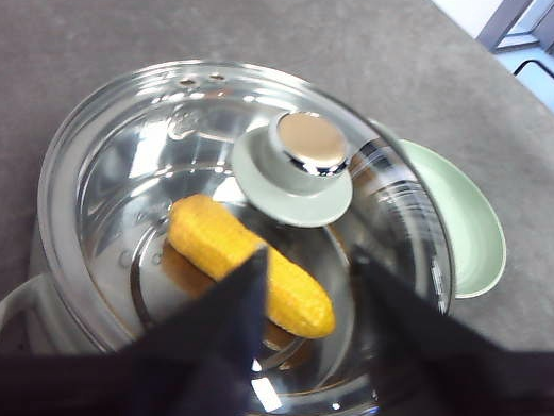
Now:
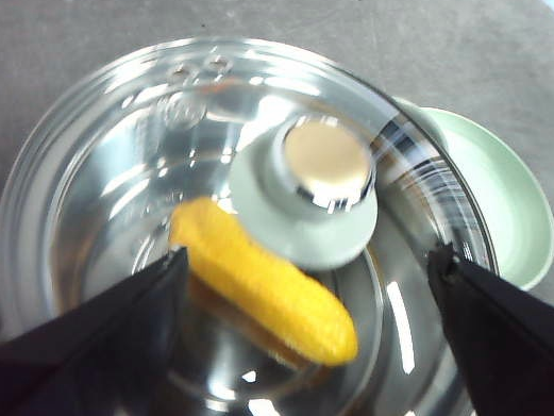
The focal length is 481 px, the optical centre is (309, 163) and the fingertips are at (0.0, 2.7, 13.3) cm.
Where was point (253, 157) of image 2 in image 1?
[251, 143]
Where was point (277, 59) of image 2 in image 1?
[266, 82]
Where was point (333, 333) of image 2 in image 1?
[313, 308]
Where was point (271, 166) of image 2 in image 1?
[268, 144]
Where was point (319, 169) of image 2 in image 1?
[306, 146]
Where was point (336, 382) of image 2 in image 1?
[316, 356]
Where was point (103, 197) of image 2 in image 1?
[118, 187]
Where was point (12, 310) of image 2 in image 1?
[50, 257]
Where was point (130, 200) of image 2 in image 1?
[138, 194]
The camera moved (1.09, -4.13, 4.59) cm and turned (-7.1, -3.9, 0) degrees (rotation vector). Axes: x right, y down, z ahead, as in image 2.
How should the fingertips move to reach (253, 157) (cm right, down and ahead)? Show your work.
Same point in image 1: (251, 143)
Lens distortion: small
Corrected for the turn = (251, 143) rotated by (7.1, 3.9, 0) degrees = (284, 83)
Disparity in y = 83 - 157 = -74 px
Pixels from centre = 83 - 163 = -80 px
Depth = (focal length * move down - pixels from centre * move ahead) / disparity = (481 * (-4.13) - (-80) * 4.59) / (-74) = (-1986.53 - (-367.2)) / (-74) = -1619.33 / (-74) = 21.9 cm
Right of the camera = (x - centre x) * depth / focal length = (253 - 309) * 21.9 / 481 = -2.5 cm
Down from the camera = (y - centre y) * depth / focal length = (157 - 163) * 21.9 / 481 = -0.3 cm
From the fingertips = (right, down, depth) - fingertips = (-2.5, -0.3, 21.9) - (0.0, 2.7, 13.3) = (-2.5, -3.0, 8.6) cm
If I closed now, would that point be between the fingertips? no
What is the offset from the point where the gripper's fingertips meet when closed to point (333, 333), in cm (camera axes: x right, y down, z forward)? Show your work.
Same point in image 1: (313, 308)
Lens distortion: small
Corrected for the turn = (313, 308) rotated by (7.1, 3.9, 0) degrees = (345, 245)
Disparity in y = 245 - 333 = -88 px
Pixels from centre = 245 - 163 = 82 px
Depth = (focal length * move down - pixels from centre * move ahead) / disparity = (481 * (-4.13) - 82 * 4.59) / (-88) = (-1986.53 - 376.38) / (-88) = -2362.91 / (-88) = 26.9 cm
Right of the camera = (x - centre x) * depth / focal length = (333 - 309) * 26.9 / 481 = 1.3 cm
Down from the camera = (y - centre y) * depth / focal length = (333 - 163) * 26.9 / 481 = 9.5 cm
From the fingertips = (right, down, depth) - fingertips = (1.3, 9.5, 26.9) - (0.0, 2.7, 13.3) = (1.3, 6.8, 13.6) cm
If I closed now, would that point be between the fingertips? no
